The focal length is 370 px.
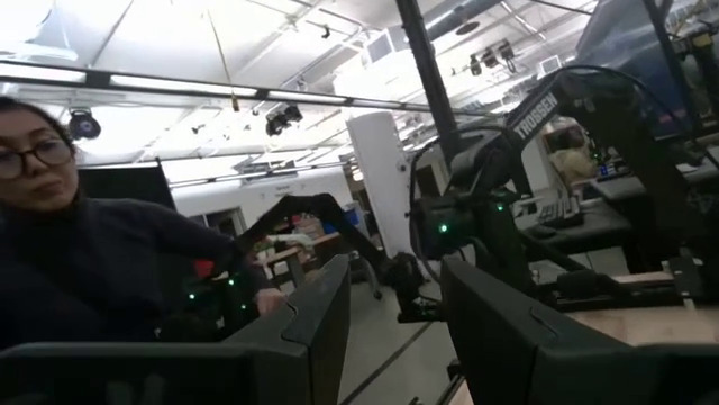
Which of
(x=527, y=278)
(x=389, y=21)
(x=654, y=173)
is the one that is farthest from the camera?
(x=389, y=21)

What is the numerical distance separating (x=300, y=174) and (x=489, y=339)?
17.169 ft

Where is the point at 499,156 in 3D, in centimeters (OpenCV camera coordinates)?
(16.9, -5.7, 44.4)

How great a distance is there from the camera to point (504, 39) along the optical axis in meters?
4.59

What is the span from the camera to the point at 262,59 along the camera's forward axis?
12.117 ft

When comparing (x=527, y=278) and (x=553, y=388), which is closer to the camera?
(x=553, y=388)

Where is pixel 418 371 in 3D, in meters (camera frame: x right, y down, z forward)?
(0.383, 1.101, 2.397)

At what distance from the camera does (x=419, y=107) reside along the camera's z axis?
15.694 ft

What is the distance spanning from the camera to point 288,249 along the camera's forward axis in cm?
348.6

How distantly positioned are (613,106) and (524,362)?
1.955 ft

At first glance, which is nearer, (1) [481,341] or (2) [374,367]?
(1) [481,341]

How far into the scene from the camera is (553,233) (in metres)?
1.05

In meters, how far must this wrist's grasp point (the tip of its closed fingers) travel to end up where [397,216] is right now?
4.20

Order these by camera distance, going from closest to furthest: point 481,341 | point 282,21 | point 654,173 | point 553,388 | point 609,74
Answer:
point 553,388, point 481,341, point 609,74, point 654,173, point 282,21

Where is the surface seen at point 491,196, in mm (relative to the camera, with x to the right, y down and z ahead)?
(160, -10, 445)

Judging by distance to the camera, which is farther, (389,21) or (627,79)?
(389,21)

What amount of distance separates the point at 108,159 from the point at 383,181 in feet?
10.48

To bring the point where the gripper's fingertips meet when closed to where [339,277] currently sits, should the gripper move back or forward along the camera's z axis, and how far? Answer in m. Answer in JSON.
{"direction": "back", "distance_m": 0.020}

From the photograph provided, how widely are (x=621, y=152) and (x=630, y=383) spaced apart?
65.5 centimetres

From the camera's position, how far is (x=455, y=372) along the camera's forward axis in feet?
2.04

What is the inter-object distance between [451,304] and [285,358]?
59mm

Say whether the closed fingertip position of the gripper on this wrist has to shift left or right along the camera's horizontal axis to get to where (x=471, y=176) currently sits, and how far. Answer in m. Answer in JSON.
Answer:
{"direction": "right", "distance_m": 0.128}

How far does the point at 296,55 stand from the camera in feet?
12.66

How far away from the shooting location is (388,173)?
168.14 inches

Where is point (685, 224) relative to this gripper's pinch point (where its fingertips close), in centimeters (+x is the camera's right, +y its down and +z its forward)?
(51.0, 1.4, 47.0)

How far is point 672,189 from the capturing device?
562 millimetres

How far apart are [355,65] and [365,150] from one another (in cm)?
98.7
